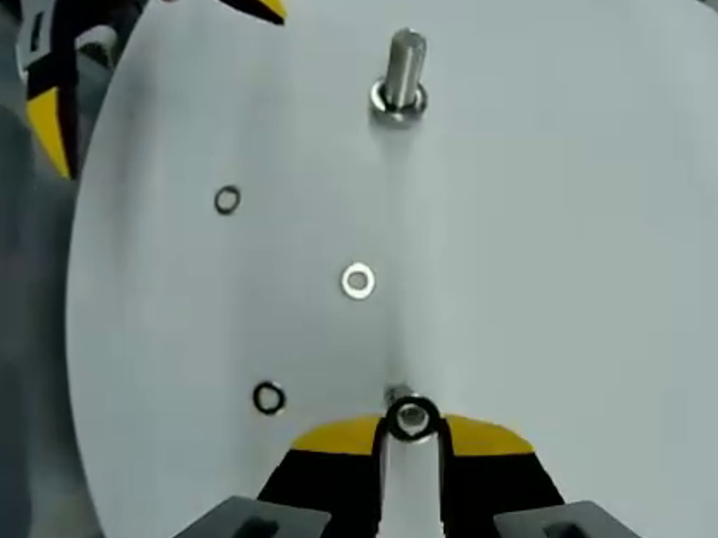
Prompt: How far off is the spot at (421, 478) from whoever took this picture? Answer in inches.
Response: Approximately 7.1 inches.

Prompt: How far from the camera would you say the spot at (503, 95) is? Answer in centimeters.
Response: It's 23.3 centimeters away.

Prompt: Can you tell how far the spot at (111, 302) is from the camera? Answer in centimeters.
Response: Maybe 20.1 centimeters.

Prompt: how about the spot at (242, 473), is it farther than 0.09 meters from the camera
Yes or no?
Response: yes

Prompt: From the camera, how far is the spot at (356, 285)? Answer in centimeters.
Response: Around 20.3 centimeters.

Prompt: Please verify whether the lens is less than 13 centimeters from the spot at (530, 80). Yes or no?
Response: no

